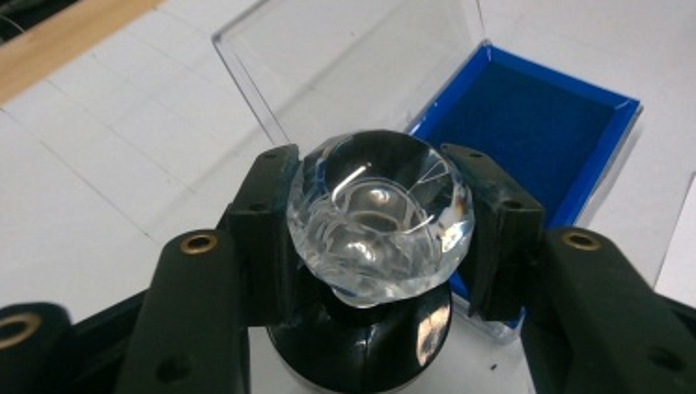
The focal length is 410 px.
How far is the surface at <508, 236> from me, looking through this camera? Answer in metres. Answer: about 0.082 metres
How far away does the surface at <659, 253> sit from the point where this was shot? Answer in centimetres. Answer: about 16.9 centimetres
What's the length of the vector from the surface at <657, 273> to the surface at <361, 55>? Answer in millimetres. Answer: about 190 millimetres
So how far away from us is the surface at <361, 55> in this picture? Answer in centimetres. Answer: about 25.1 centimetres
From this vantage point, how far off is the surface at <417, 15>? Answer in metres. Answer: about 0.268 metres
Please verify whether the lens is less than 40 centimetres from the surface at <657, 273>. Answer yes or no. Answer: yes
